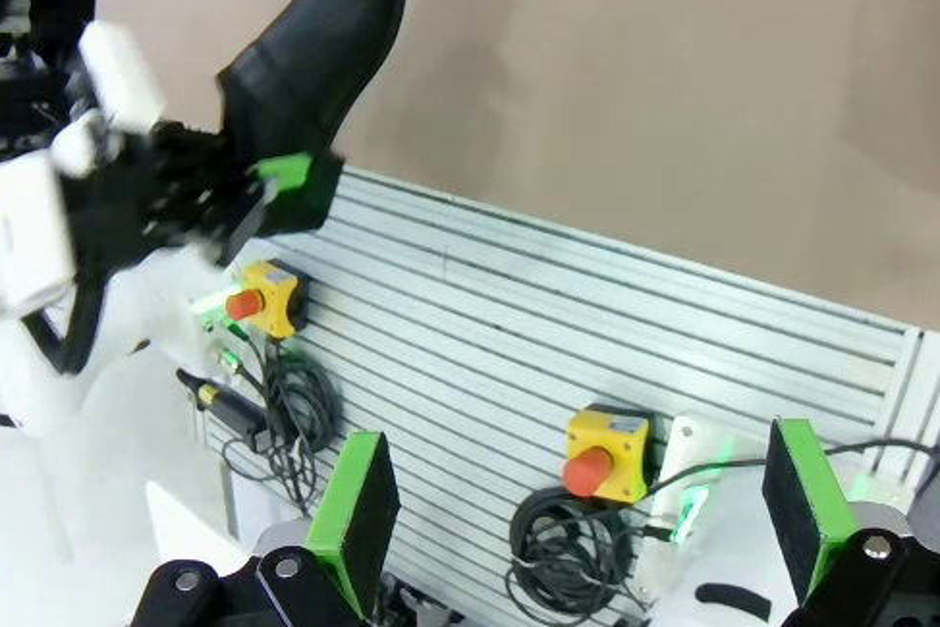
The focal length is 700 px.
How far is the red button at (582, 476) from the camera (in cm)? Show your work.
Actual size ≈ 5.0 cm
Edges: (569, 490), (607, 451)
Size in pixels = √((607 − 569)² + (490 − 451)²) = 54 px
Depth = focal length × actual size / size in pixels = 700 × 5.0 / 54 = 64.8 cm
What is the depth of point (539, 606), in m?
0.80
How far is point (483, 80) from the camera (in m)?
0.54
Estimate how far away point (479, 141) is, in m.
0.55
